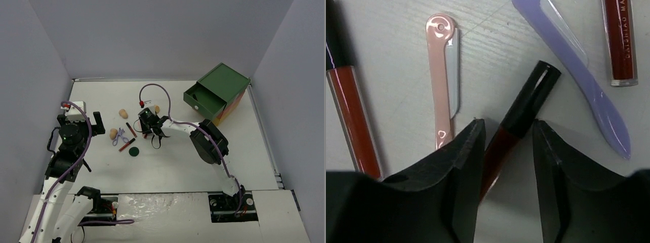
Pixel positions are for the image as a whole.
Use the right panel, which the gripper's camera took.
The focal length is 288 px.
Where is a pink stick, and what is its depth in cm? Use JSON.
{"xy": [444, 76], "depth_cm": 15.1}
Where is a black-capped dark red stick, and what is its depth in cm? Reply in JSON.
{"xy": [524, 101], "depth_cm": 14.3}
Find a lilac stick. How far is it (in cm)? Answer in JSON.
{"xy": [569, 62], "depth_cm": 14.6}
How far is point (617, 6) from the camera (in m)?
0.14
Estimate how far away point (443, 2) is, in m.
0.15
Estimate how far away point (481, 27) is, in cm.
14.8
